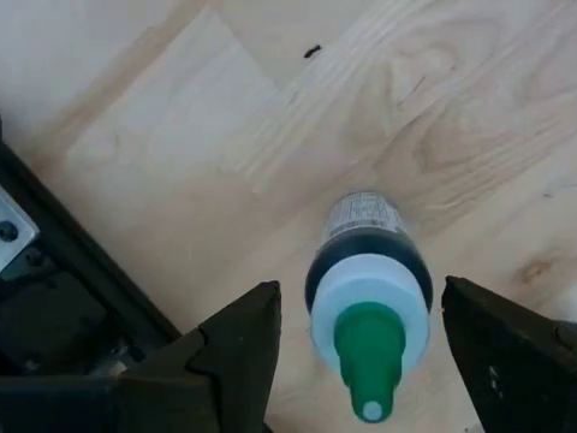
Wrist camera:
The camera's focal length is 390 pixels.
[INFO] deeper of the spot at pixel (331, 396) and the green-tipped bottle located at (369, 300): spot at pixel (331, 396)
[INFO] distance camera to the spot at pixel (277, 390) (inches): 8.2
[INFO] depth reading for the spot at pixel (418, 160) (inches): 6.7
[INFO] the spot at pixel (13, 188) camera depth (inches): 7.5
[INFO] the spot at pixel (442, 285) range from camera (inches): 7.1
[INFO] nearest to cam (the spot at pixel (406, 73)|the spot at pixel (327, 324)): spot at pixel (327, 324)
